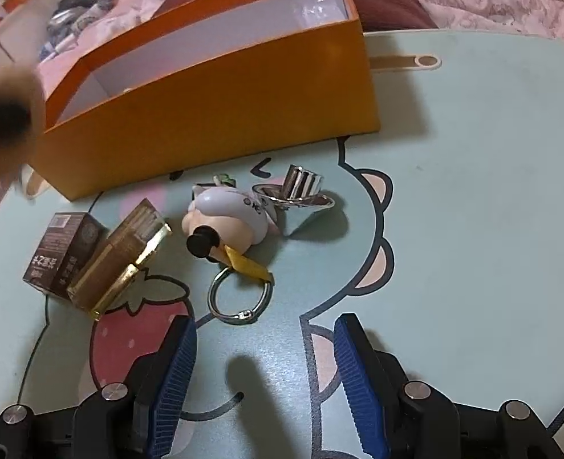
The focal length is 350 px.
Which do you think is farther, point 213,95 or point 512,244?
point 213,95

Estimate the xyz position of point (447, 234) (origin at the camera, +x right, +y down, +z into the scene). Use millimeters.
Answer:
(70, 2, 137)

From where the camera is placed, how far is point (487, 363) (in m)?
0.104

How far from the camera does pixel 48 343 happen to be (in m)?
0.171

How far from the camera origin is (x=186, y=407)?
0.423 feet

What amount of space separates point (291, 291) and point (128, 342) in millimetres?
85

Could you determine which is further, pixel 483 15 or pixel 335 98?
pixel 483 15

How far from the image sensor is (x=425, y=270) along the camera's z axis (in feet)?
0.434

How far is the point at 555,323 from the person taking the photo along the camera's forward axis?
3.97 inches

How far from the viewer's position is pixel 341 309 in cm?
13.5

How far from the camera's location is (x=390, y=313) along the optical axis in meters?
0.127

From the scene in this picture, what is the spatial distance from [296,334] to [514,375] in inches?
3.43

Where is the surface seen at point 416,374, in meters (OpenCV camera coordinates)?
(0.049, 0.051, 0.111)

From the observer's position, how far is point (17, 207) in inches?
11.09

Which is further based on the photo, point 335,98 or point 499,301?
point 335,98

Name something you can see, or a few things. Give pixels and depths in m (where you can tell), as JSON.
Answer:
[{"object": "silver clip", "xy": [299, 190], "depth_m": 0.150}, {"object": "ring", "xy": [239, 296]}, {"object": "figurine keychain", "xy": [228, 218], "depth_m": 0.143}, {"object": "mint cartoon lap table", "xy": [493, 216], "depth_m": 0.134}, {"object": "orange box", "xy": [219, 113], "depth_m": 0.172}]

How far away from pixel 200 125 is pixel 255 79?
4.4cm

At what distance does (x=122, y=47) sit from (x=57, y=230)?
0.568ft
